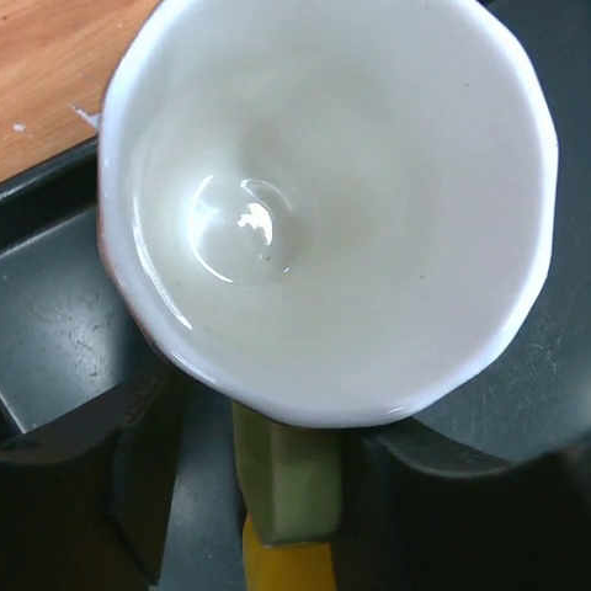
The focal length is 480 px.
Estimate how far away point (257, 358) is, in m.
0.092
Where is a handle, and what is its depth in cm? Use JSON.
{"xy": [286, 486], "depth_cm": 10.7}
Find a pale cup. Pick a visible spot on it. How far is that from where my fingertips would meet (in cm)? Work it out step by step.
Where the fingertips would meet: pixel (247, 359), depth ≈ 14.9 cm
Pale cup: pixel (329, 209), depth ≈ 11.8 cm
Forward = object depth − fingertip depth = 11.8 − 14.9 = -3.1 cm
Right of the fingertips ≈ 2.0 cm
Down from the fingertips ≈ -4.1 cm
Straight-line distance = √(forward² + right² + down²) = √((-3.1)² + 2.0² + (-4.1)²) = 5.5 cm
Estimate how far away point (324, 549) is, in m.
0.125
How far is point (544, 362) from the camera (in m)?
0.220
